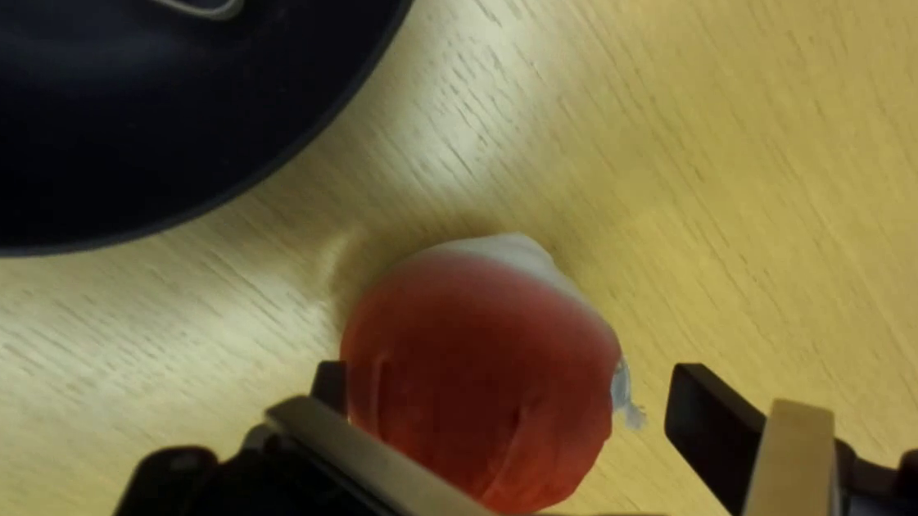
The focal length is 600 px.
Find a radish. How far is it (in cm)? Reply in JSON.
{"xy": [475, 344], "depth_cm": 14.5}
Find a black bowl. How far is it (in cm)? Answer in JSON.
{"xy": [74, 147], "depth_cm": 14.6}
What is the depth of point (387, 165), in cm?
18.8
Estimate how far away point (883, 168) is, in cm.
21.5
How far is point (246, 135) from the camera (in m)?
0.131
